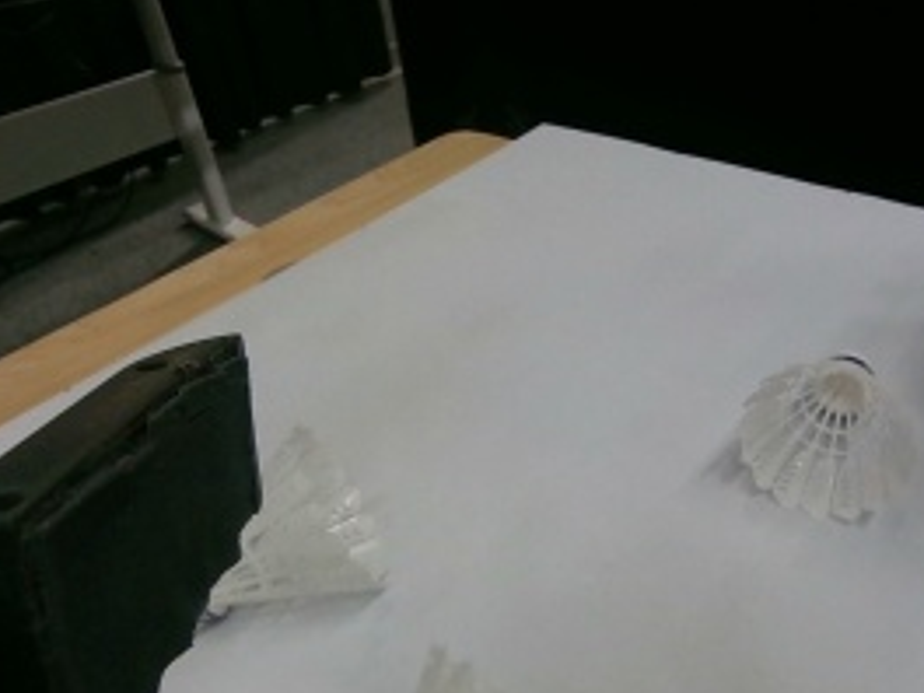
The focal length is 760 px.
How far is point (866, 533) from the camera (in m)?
0.286
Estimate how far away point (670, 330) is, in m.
0.396
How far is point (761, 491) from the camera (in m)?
0.305
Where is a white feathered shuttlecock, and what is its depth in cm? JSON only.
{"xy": [309, 540], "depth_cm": 24.4}
